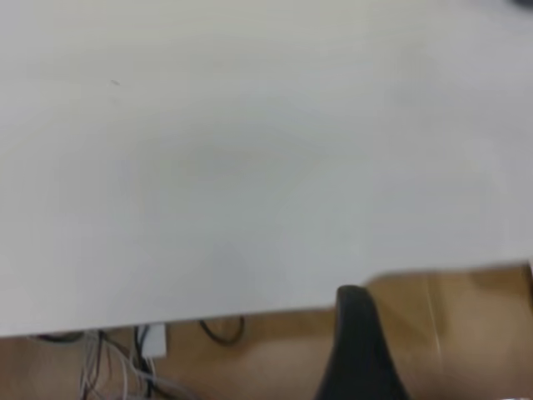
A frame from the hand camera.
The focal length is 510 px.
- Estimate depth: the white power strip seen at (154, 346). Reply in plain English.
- From where the picture was taken, the white power strip seen at (154, 346) is about 1.290 meters away.
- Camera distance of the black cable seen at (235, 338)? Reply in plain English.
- The black cable seen at (235, 338) has a depth from the camera of 1.298 meters.
